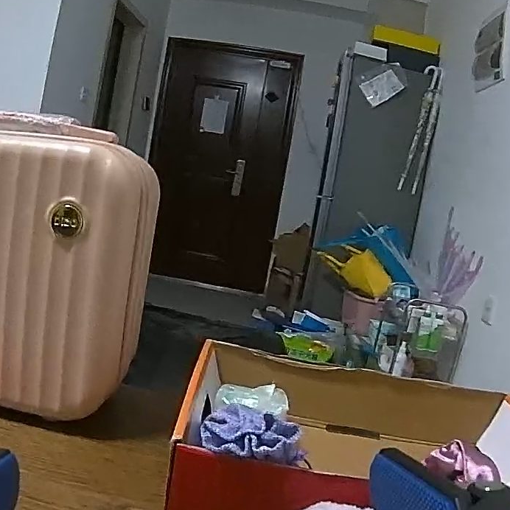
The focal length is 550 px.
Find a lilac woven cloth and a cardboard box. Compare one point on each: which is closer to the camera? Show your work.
Lilac woven cloth: pixel (237, 430), depth ≈ 32.3 cm
Cardboard box: pixel (352, 413), depth ≈ 53.7 cm
Depths: 32.3 < 53.7
Closer to the camera: lilac woven cloth
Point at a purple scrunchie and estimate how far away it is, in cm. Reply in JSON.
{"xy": [463, 463], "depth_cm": 38.0}
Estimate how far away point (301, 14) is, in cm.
412.9
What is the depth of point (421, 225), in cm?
272.9
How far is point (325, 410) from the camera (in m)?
0.540
